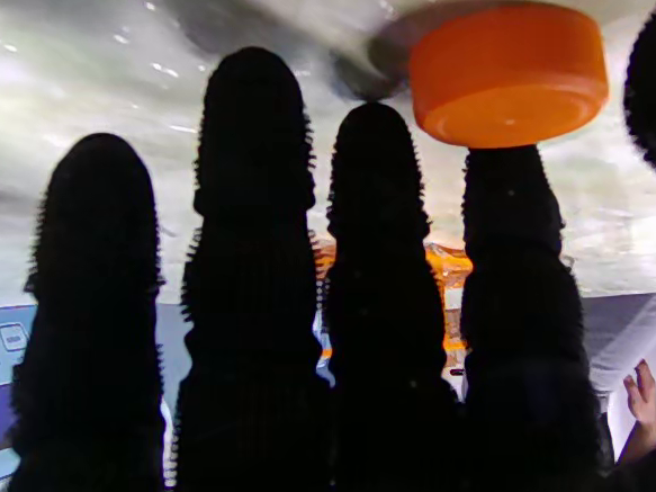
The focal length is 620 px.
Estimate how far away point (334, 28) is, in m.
0.10
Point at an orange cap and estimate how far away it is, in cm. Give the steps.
Location: (509, 72)
Endpoints: (410, 91), (604, 62)
Span in the image = sqrt((604 - 410)^2 + (91 - 62)^2) = 196 px
Physical span: about 3.1 cm
Depth = focal length * physical span / span in the image = 620 * 3.1 / 196 = 9.8 cm
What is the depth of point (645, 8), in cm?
9.9
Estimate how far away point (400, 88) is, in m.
0.13
